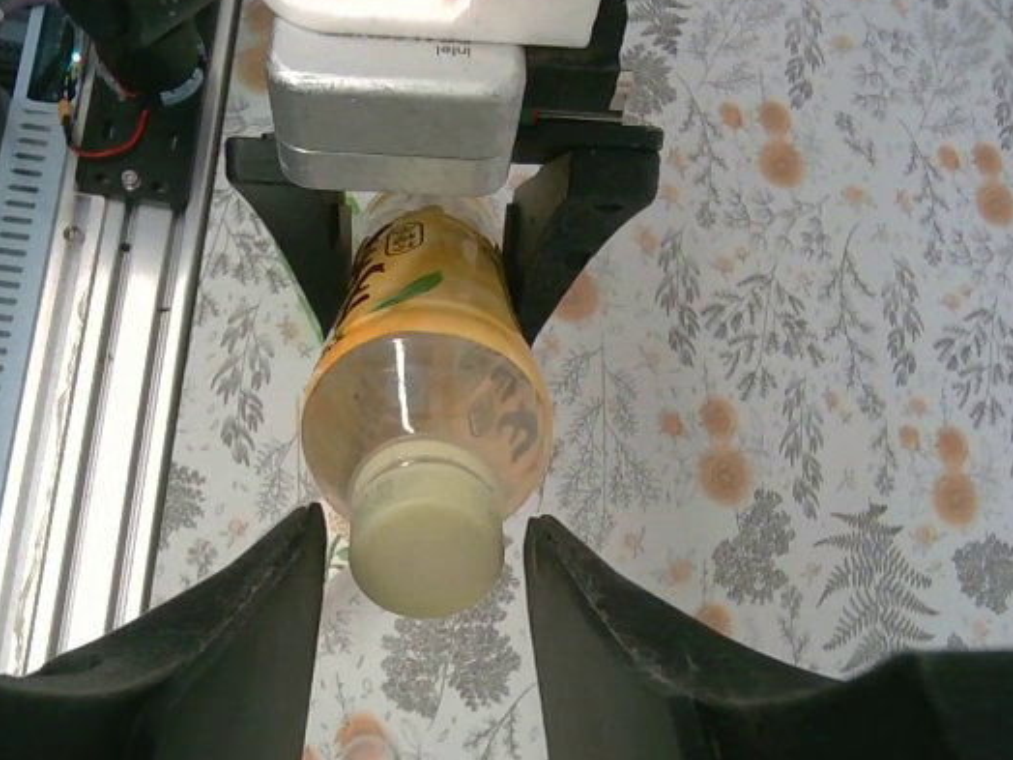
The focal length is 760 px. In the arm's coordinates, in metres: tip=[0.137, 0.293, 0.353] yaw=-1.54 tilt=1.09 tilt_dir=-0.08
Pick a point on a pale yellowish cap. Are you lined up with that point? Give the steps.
Pale yellowish cap: at (426, 532)
Going straight down, the gripper lands at: (424, 529)
Gap right in the picture ≈ 0.000 m
Gap up in the picture ≈ -0.001 m
Picture right, in the arm's axes = (cos(yaw), sin(yaw)) = (cos(-1.54), sin(-1.54)) = (0.031, -1.000)
Picture up, in the arm's axes = (-sin(yaw), cos(yaw)) = (1.000, 0.031)
Move = gap right × picture right + gap up × picture up = 0.000 × (0.031, -1.000) + (-0.001) × (1.000, 0.031) = (-0.001, 0.000) m
Goal = tip + move = (0.137, 0.293) + (-0.001, 0.000) = (0.136, 0.293) m
Distance to move = √((-0.001)² + 0.000²) = 0.001 m
Lined up (within 0.02 m)? 0.001 < 0.02, so yes
